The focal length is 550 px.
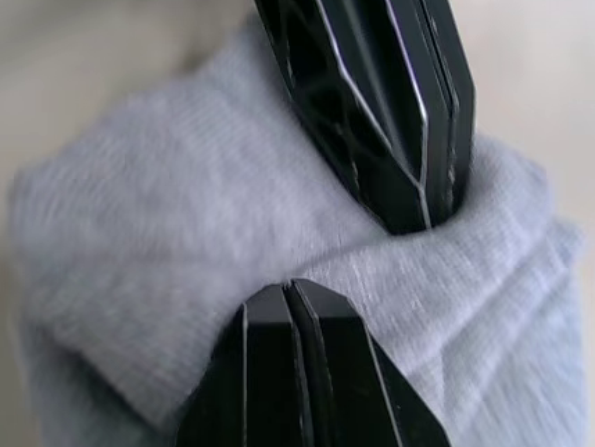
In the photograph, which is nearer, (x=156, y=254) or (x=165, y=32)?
(x=156, y=254)

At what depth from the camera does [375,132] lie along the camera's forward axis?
10.0 centimetres

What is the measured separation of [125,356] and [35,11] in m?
0.10

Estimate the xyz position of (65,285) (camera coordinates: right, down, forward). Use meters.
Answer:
(-0.034, 0.009, 0.077)

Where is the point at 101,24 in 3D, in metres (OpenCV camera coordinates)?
(-0.047, -0.048, 0.129)

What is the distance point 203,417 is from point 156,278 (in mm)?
26

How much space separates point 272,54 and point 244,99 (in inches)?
0.54

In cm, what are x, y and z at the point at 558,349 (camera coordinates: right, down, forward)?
(4.8, 2.3, 10.2)

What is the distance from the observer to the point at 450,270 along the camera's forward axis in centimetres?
10.2

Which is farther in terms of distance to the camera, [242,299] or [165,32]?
[165,32]

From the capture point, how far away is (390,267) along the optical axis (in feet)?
0.34

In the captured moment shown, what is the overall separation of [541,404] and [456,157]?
47 mm

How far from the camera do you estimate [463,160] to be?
108 mm

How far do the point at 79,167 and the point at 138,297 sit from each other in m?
0.03

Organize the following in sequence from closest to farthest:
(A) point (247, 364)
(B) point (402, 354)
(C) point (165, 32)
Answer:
1. (A) point (247, 364)
2. (B) point (402, 354)
3. (C) point (165, 32)

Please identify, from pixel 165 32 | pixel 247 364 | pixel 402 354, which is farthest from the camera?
pixel 165 32

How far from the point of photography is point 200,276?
3.34 inches

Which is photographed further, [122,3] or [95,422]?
[122,3]

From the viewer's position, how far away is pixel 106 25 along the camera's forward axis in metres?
0.13

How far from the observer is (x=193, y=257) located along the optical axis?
8.8cm

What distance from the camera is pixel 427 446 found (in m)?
0.06

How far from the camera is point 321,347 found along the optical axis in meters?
0.07
